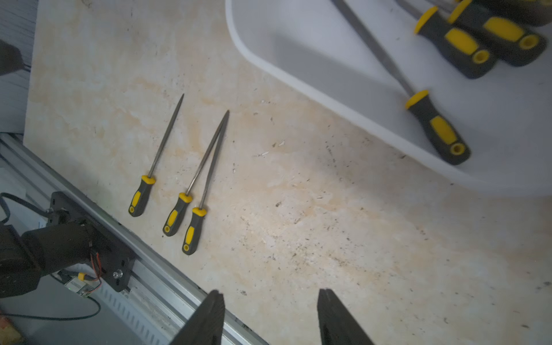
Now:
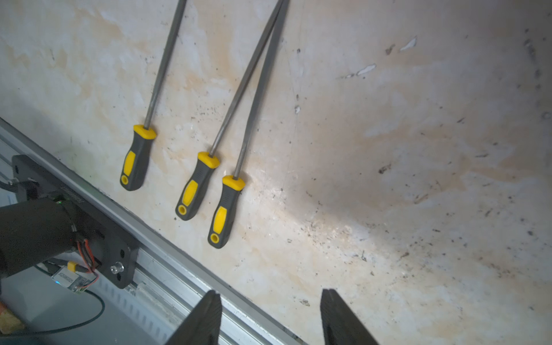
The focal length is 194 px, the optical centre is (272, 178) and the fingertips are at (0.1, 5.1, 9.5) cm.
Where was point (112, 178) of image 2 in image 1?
[122, 208]
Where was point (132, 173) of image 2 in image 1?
[137, 205]
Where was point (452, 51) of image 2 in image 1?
[300, 148]
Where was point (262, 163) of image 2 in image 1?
[216, 200]
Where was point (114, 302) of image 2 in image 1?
[110, 306]
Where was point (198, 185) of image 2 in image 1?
[178, 213]
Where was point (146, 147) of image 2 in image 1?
[148, 189]
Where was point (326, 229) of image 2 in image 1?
[252, 240]
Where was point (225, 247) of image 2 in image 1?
[194, 254]
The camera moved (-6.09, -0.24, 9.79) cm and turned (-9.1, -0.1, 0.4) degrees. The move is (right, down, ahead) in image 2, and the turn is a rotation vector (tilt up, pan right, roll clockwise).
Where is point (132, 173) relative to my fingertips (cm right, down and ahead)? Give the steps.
Match in image 1: (137, 205)
Lens distortion: small
With the camera's turn undone = (137, 205) rotated by (9.1, 0.1, -0.4) degrees = (139, 175)
Disparity in x = 139 - 132 = 7 px, too small to triangulate
Depth ≈ 17.5 cm
Right of the camera = (x - centre x) * depth / focal length = (132 - 272) * 17.5 / 194 = -12.6 cm
Down from the camera = (y - centre y) * depth / focal length = (173 - 178) * 17.5 / 194 = -0.5 cm
Offset = (right, down, depth) - fingertips = (-12.6, -0.5, 17.5) - (0.1, 5.1, 9.5) = (-12.7, -5.6, 8.0) cm
Would closing now pinch that exact spot? no
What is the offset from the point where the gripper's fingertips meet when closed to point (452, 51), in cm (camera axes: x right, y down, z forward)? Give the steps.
Match in image 1: (300, 148)
Lens distortion: small
With the camera's turn undone = (300, 148) rotated by (9.1, 0.1, -0.4) degrees = (301, 115)
Disparity in x = 301 - 452 = -151 px
Pixels from centre = 301 - 272 = 29 px
Depth = (focal length * move right - pixels from centre * move ahead) / disparity = (194 * (-6.09) - 29 * 9.79) / (-151) = (-1181.46 - 283.91) / (-151) = -1465.37 / (-151) = 9.7 cm
Right of the camera ≈ 9.0 cm
Down from the camera ≈ -6.0 cm
Offset = (right, down, depth) - fingertips = (9.0, -6.0, 9.7) - (0.1, 5.1, 9.5) = (8.9, -11.1, 0.2) cm
Would closing now pinch that exact spot? no
